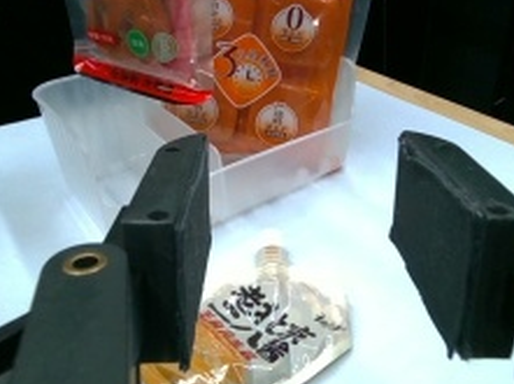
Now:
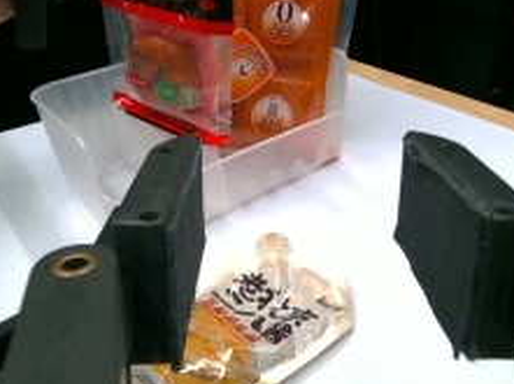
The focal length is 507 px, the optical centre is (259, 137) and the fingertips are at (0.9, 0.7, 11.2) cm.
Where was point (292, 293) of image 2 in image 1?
[290, 309]
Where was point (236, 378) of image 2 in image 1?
out of view
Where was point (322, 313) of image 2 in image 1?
[320, 331]
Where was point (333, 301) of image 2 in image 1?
[332, 319]
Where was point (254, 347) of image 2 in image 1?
[250, 365]
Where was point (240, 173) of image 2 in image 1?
[242, 181]
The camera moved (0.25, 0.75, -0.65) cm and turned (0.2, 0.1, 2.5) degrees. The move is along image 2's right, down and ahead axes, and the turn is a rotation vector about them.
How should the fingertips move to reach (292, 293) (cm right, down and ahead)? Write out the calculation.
In image 1: (290, 309)
Lens distortion: small
Without the rotation = (290, 309) rotated by (-0.2, -0.1, -2.5) degrees = (297, 309)
Disparity in y = 309 - 293 = 16 px
Pixels from centre = 309 - 137 = 172 px
Depth = (focal length * move down - pixels from centre * move ahead) / disparity = (507 * 0.75 - 172 * (-0.65)) / 16 = (380.25 - (-111.8)) / 16 = 492.05 / 16 = 30.8 cm
Right of the camera = (x - centre x) * depth / focal length = (292 - 259) * 30.8 / 507 = 2.0 cm
Down from the camera = (y - centre y) * depth / focal length = (293 - 137) * 30.8 / 507 = 9.5 cm
Offset = (right, down, depth) - fingertips = (2.0, 9.5, 30.8) - (0.9, 0.7, 11.2) = (1.1, 8.8, 19.6) cm
Between the fingers? no
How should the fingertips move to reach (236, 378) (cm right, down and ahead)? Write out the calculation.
In image 1: out of view, so can't triangulate
Estimated depth: about 24.7 cm
Right of the camera = (x - centre x) * depth / focal length = (236 - 259) * 24.7 / 507 = -1.1 cm
Down from the camera = (y - centre y) * depth / focal length = (378 - 137) * 24.7 / 507 = 11.7 cm
Offset = (right, down, depth) - fingertips = (-1.1, 11.7, 24.7) - (0.9, 0.7, 11.2) = (-2.0, 11.0, 13.5) cm
Between the fingers? no
